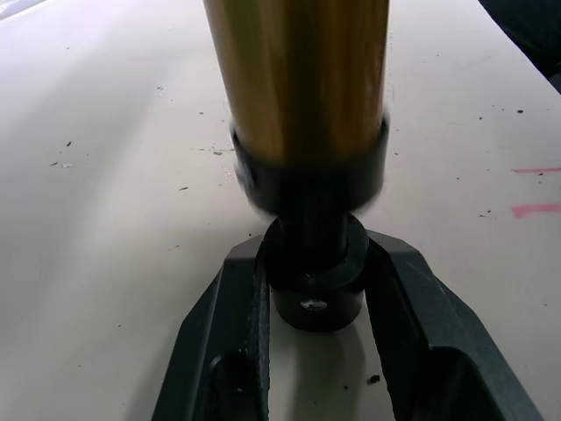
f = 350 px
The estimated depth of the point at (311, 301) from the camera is 8.1 centimeters.
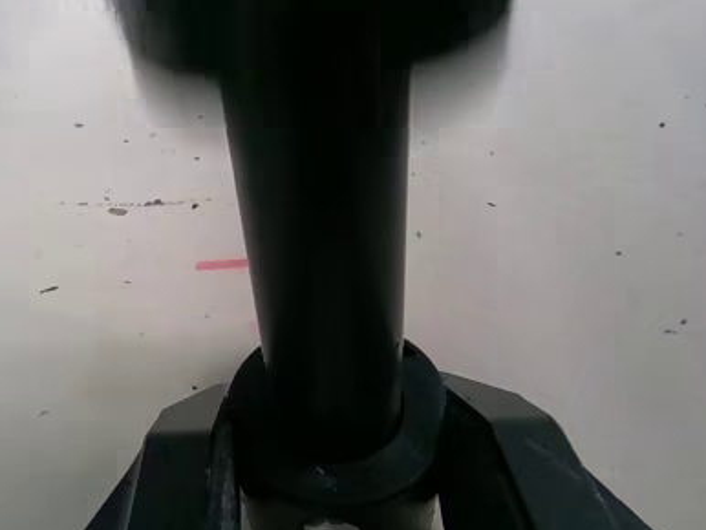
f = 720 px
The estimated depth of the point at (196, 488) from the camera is 6.6 centimeters.
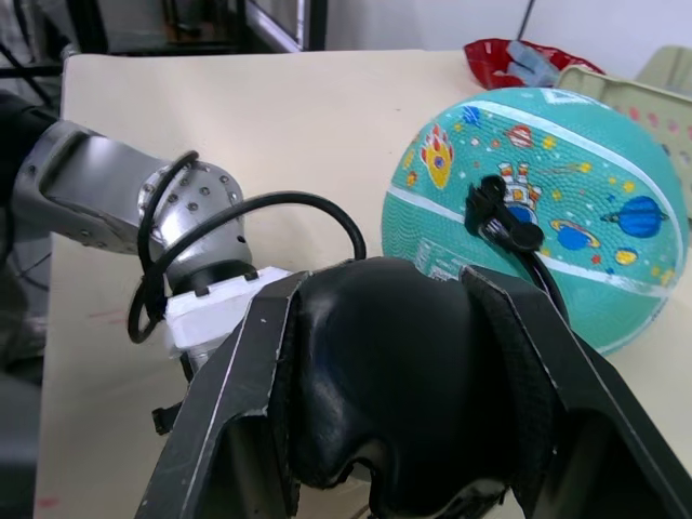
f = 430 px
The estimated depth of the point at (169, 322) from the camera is 17.5 centimeters.
